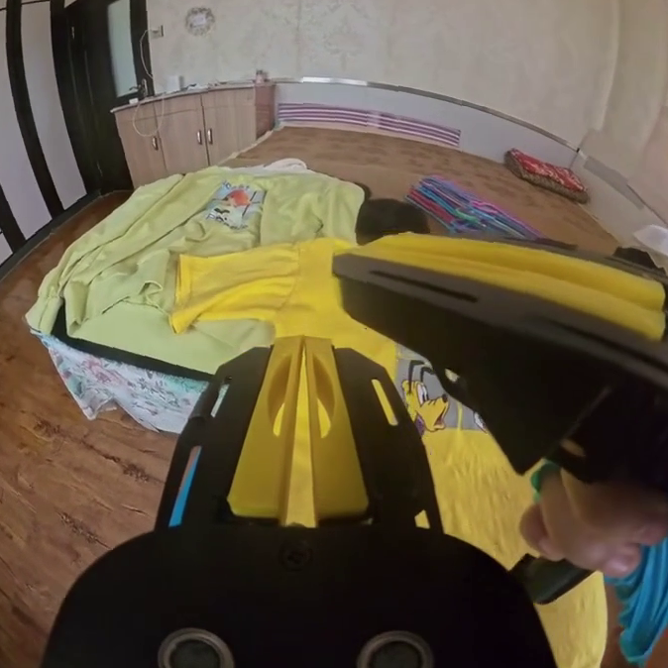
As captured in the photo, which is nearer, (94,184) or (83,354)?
(83,354)

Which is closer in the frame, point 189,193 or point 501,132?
point 189,193

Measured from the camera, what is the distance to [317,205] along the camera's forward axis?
63.3 cm

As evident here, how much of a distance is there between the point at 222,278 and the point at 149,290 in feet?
0.440

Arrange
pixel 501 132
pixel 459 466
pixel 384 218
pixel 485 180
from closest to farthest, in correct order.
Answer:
pixel 459 466 < pixel 384 218 < pixel 485 180 < pixel 501 132

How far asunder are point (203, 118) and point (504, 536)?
2.602 meters

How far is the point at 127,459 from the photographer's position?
84.1 cm

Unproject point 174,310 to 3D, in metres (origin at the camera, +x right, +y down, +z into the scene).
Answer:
(-0.250, -0.038, 0.396)

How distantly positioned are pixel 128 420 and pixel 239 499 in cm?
125.5

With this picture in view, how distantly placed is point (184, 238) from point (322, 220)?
1.015 ft

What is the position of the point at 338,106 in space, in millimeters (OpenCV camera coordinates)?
(79, -1870, 1866)

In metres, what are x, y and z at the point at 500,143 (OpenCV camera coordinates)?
(1.468, -1.624, 1.855)

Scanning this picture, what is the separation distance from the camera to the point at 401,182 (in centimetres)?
111.6

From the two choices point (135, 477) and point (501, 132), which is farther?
point (501, 132)

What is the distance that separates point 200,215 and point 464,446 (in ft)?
2.516

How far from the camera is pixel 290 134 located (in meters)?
1.739

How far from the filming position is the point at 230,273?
0.475m

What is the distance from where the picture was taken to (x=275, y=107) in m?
1.871

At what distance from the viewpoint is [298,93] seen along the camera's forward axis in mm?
1800

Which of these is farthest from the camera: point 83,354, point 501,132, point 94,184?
point 94,184

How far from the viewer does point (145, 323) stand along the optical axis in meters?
0.427

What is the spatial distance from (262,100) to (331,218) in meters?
1.890

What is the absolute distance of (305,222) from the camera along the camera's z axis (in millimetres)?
627
